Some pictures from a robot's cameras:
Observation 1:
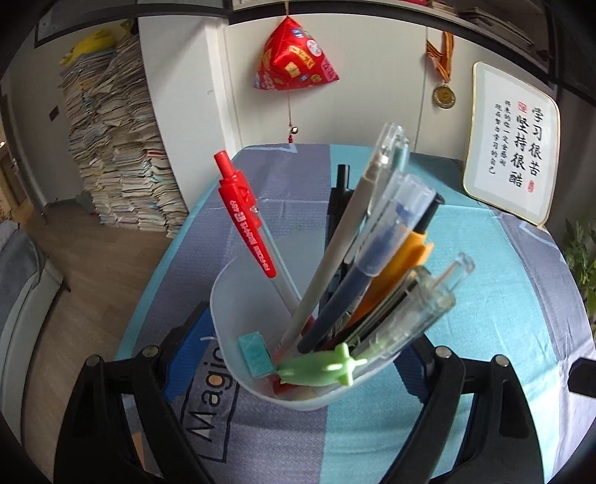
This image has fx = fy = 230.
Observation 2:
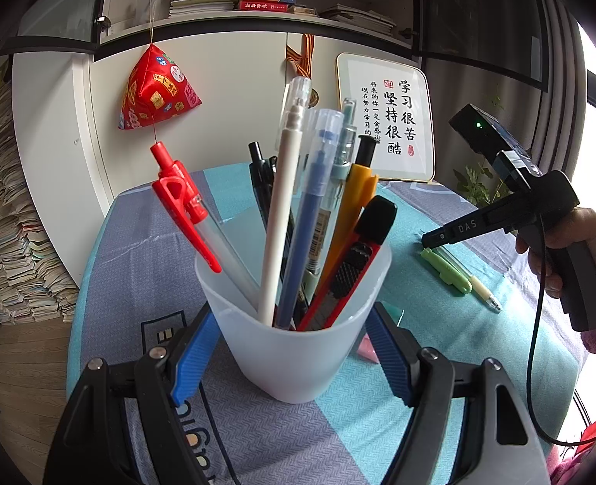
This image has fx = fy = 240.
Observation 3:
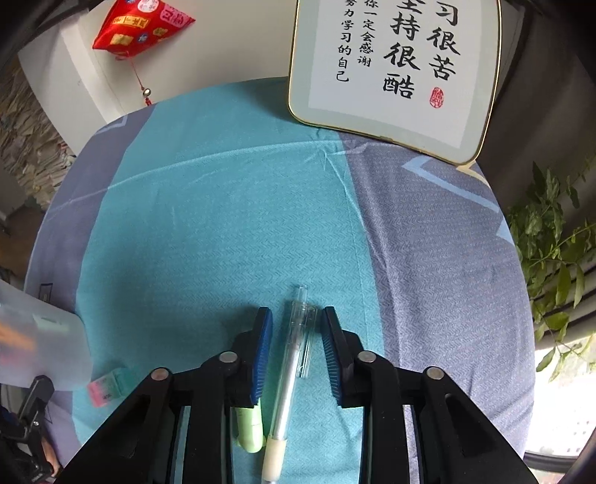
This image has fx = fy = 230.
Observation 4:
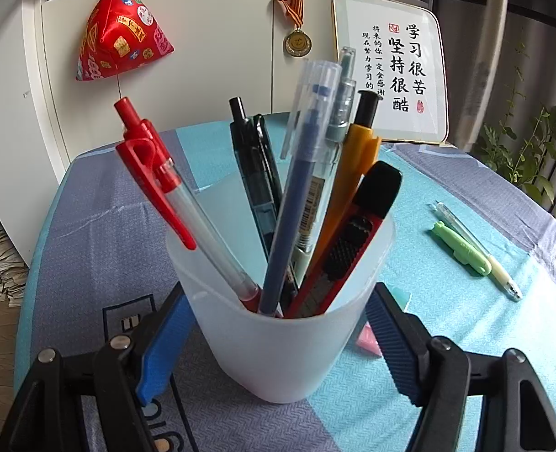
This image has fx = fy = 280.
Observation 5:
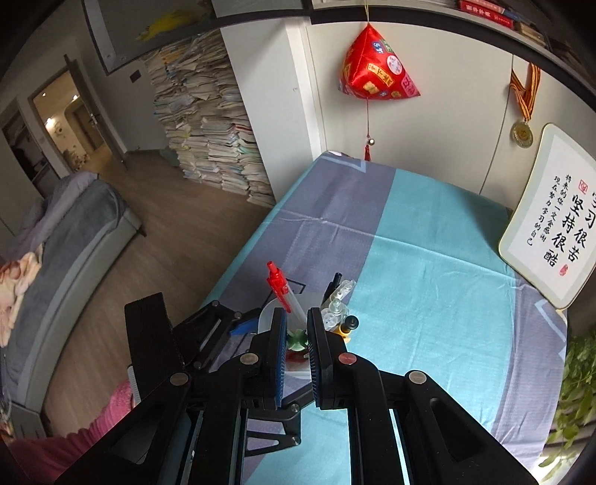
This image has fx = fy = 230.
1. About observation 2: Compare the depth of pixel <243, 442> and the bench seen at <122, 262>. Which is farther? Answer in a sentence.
For pixel <243, 442> versus the bench seen at <122, 262>, the deeper object is the bench seen at <122, 262>.
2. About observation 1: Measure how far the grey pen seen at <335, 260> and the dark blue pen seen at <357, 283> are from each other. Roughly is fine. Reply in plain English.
Straight-line distance, the grey pen seen at <335, 260> to the dark blue pen seen at <357, 283>: 1 cm.
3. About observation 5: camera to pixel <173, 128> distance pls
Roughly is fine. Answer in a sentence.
From where the picture was taken, pixel <173, 128> is about 110 cm away.
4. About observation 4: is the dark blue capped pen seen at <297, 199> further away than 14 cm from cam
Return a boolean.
False
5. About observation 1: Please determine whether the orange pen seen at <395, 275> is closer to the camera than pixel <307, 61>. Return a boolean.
True
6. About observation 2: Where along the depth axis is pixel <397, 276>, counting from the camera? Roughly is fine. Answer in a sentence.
The scene depth at pixel <397, 276> is 21 cm.
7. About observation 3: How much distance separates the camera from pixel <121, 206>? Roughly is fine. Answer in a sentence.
Relative to the camera, pixel <121, 206> sits at a depth of 17 cm.
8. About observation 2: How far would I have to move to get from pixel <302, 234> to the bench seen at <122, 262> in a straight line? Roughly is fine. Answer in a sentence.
distance from pixel <302, 234> to the bench seen at <122, 262> is roughly 22 cm
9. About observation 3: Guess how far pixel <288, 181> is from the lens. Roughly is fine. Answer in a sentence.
The camera sees pixel <288, 181> at a depth of 17 cm.
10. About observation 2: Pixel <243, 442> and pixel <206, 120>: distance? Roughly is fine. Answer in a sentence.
The distance of pixel <243, 442> from pixel <206, 120> is about 62 cm.
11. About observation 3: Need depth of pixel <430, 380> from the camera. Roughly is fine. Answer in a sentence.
The estimated depth of pixel <430, 380> from the camera is 6 cm.
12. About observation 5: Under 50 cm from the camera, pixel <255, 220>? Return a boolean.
False
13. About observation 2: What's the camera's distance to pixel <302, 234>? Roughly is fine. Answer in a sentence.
From the look of it, pixel <302, 234> is 8 cm from the camera.
